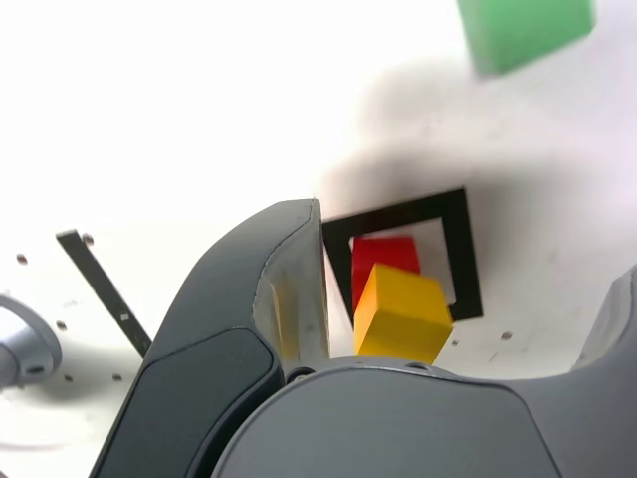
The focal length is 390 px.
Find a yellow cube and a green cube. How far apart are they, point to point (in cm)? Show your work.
Yellow cube: pixel (401, 316), depth: about 19.4 cm
Green cube: pixel (510, 32), depth: about 16.3 cm
Offset in the image plane: about 13.2 cm
Depth offset = 19.4 - 16.3 = 3.1 cm
Total distance = sqrt(offset in the image plane^2 + depth offset^2) = sqrt(13.2^2 + 3.1^2) = 13.6 cm
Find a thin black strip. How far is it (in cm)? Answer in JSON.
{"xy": [72, 243], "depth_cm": 28.8}
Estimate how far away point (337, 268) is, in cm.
27.7
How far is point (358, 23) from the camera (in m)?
0.202
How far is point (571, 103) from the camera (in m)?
0.211
